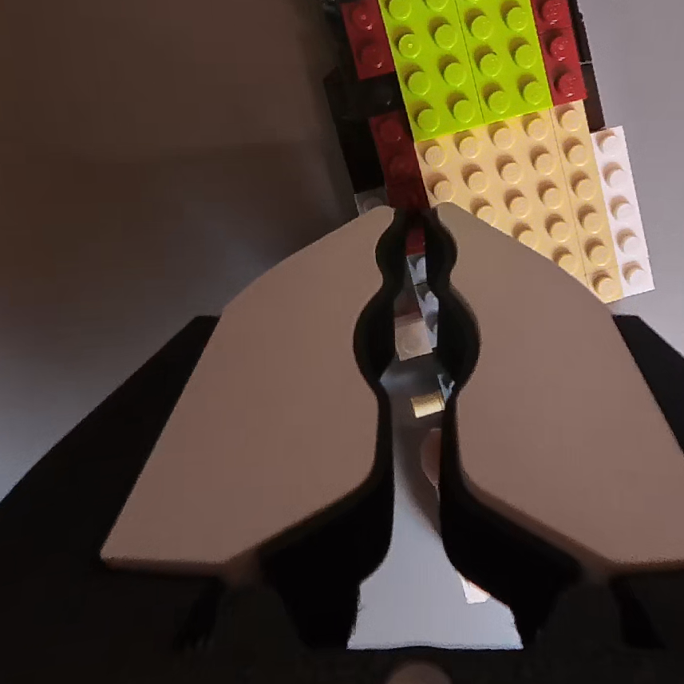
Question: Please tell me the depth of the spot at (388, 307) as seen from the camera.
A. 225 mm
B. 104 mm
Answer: B.

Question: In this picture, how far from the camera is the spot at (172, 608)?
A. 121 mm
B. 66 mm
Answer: B.

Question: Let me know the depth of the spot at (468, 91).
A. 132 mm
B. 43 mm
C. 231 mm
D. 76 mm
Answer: A.

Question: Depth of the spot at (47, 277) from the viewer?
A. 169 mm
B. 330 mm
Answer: A.

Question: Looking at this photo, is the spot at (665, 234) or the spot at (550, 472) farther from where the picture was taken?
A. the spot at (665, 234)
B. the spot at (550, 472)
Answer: A.

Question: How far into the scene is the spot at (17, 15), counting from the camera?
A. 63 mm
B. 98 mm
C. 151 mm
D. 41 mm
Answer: C.

